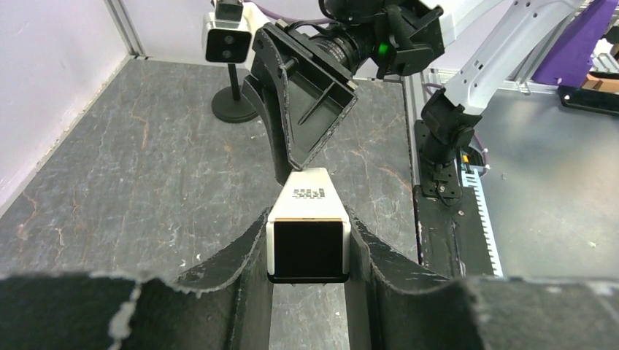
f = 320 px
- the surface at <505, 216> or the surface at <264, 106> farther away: The surface at <505, 216>.
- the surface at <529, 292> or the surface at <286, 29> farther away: The surface at <286, 29>.
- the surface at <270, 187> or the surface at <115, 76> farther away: The surface at <115, 76>.
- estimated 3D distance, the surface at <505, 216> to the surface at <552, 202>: 11 centimetres.
